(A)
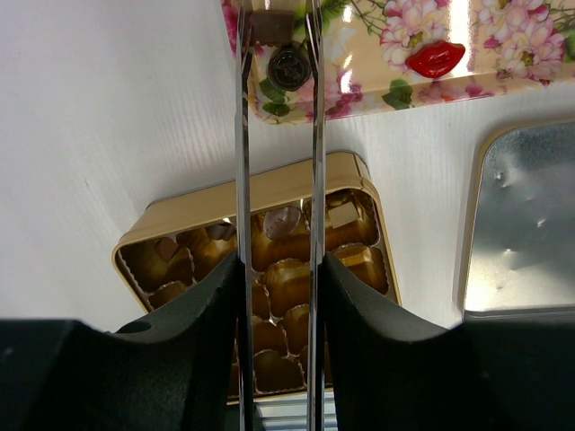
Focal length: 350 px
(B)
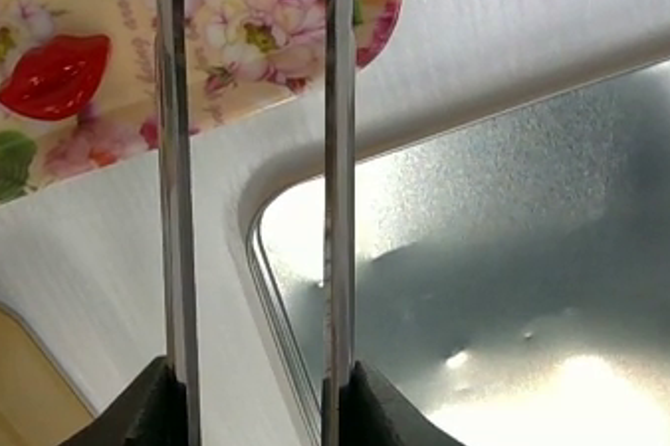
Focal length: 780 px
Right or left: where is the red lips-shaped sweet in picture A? Right.
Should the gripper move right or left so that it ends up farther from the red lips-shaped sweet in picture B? Right.
